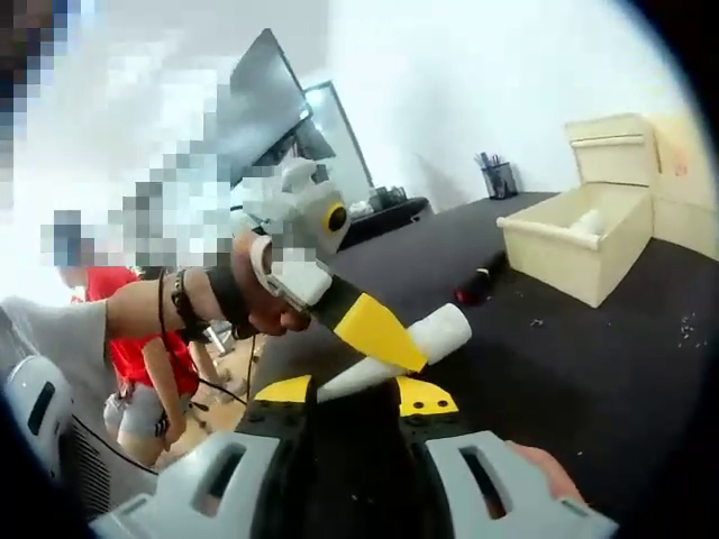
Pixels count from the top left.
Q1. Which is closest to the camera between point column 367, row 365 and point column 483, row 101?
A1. point column 367, row 365

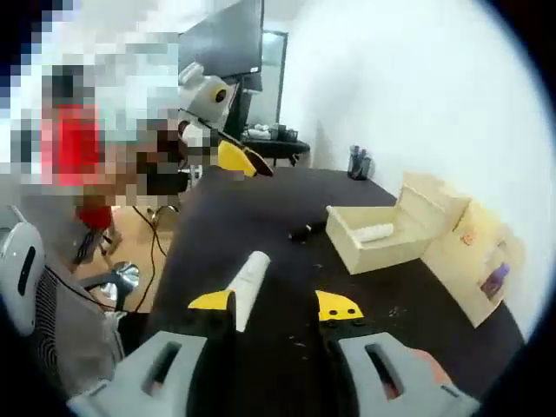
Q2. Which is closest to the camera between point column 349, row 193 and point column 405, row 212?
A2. point column 405, row 212

